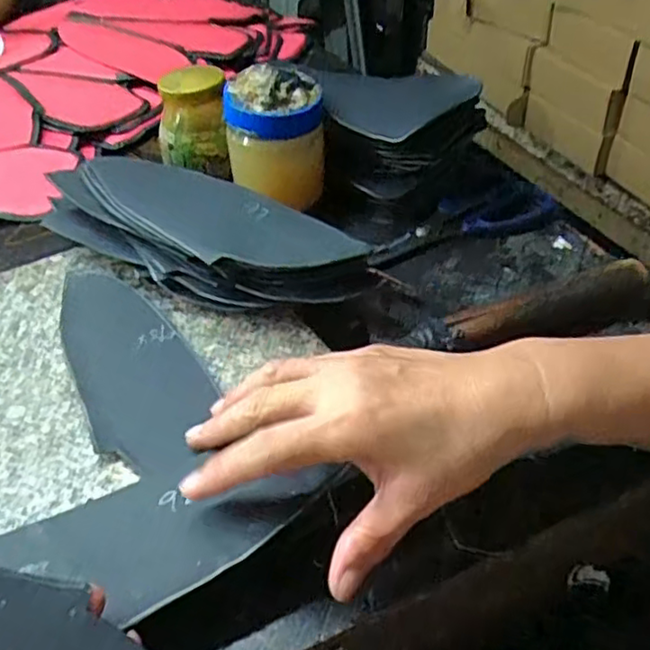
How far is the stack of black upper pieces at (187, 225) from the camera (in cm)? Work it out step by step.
Endpoints: (49, 174), (353, 296)
True span ≈ 21.7 cm
Span in pixels = √((353 - 49)² + (296 - 174)²) = 328 px
Focal length ≈ 640 px
Distance from the camera = focal length × true span / span in pixels = 640 × 21.7 / 328 = 42.3 cm
